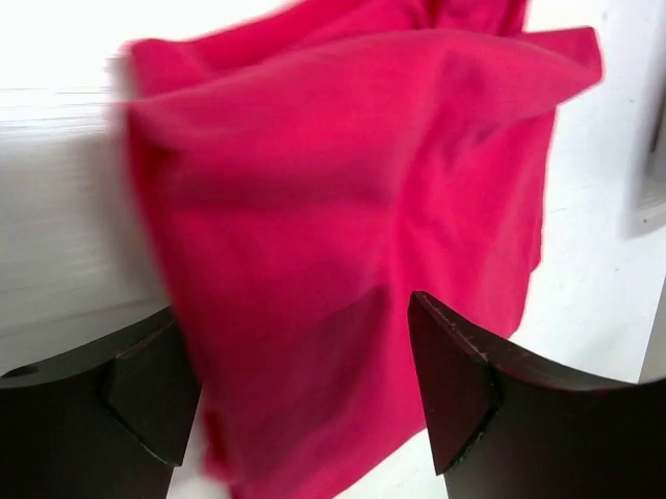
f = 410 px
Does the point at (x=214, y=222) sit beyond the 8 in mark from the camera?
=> nope
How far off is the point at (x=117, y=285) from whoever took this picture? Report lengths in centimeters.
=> 12.9
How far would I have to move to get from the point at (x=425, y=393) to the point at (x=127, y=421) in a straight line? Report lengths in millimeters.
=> 83
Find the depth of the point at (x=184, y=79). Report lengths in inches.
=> 4.6
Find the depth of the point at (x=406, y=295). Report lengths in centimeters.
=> 17.5
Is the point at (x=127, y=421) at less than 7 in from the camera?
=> yep
